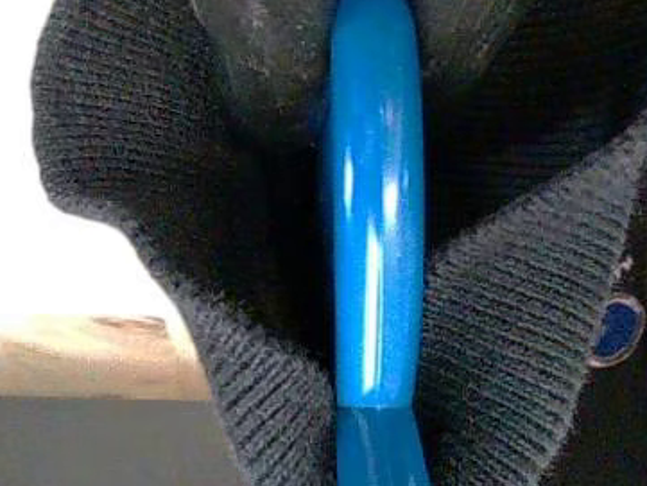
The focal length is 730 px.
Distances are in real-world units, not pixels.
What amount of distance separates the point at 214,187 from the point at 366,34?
0.102 ft

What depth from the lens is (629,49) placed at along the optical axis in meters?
0.073

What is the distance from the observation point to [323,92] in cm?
7.6

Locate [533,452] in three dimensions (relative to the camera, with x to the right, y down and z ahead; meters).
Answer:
(0.022, 0.022, 0.080)

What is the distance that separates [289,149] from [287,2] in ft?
0.097

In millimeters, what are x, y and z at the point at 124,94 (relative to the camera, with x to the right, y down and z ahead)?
(-22, -17, 80)

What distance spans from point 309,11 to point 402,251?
0.024 metres

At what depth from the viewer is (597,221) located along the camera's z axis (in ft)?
0.243

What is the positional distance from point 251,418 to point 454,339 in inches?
0.91

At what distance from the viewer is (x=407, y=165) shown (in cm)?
6.6

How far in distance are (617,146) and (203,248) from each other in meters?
0.043

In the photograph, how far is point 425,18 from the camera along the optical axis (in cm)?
6.3

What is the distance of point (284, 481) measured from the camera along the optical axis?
0.080 m

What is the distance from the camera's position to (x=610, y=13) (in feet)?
0.243

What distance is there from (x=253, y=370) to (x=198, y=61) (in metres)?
0.036

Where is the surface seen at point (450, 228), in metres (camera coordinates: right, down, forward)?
(0.015, -0.002, 0.085)

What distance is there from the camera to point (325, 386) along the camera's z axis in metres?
0.079

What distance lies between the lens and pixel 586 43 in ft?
0.248
